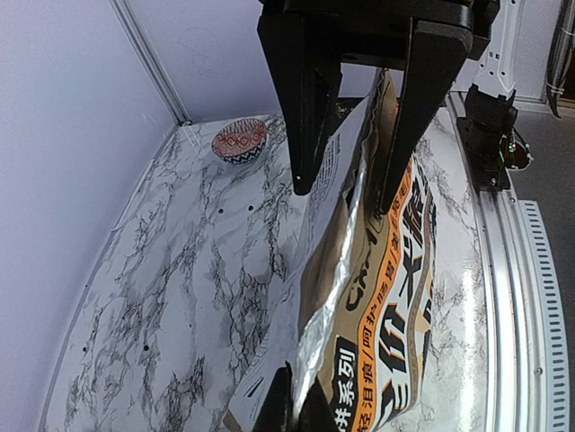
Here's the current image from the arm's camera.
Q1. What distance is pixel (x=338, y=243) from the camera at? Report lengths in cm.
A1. 9.5 cm

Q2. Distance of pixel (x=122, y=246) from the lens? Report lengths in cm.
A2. 56.9 cm

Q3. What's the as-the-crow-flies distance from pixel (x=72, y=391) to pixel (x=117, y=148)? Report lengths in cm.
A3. 54.1 cm

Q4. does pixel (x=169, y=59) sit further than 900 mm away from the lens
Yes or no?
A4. no

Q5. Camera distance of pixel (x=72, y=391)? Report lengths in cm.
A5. 39.4 cm

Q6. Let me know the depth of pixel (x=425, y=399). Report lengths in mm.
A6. 296 mm

